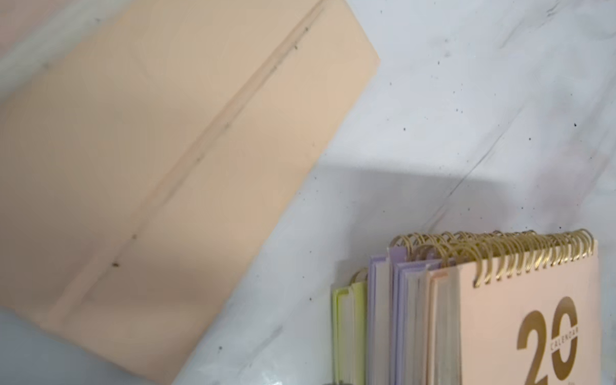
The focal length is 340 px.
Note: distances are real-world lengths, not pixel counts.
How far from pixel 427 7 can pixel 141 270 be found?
188 mm

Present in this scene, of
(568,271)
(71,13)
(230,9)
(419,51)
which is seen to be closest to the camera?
(71,13)

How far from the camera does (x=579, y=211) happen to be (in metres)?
0.32

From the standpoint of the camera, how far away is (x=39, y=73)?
0.311 ft

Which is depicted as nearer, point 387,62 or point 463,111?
point 387,62

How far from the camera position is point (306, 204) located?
14.0 centimetres

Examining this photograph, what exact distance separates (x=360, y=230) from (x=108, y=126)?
0.10m

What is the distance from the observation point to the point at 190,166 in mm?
113

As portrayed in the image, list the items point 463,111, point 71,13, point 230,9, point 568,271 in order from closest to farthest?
1. point 71,13
2. point 230,9
3. point 568,271
4. point 463,111

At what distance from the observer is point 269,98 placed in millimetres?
130

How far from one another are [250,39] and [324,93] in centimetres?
3.4

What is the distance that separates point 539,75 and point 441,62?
14.5 cm

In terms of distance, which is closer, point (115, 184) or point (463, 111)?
point (115, 184)

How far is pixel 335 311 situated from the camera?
0.465 feet

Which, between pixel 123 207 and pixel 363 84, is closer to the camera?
pixel 123 207

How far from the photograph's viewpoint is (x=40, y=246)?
0.300ft

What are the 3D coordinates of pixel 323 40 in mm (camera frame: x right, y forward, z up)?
(7, 146, 58)

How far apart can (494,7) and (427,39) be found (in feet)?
0.29

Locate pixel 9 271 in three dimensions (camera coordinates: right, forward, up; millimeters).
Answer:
(-70, 88, -18)

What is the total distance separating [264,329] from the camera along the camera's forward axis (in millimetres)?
126

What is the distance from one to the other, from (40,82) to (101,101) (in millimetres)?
13

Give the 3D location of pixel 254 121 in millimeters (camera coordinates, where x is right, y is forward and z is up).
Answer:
(-18, 126, 23)

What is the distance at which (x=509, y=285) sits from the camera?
12.1 cm
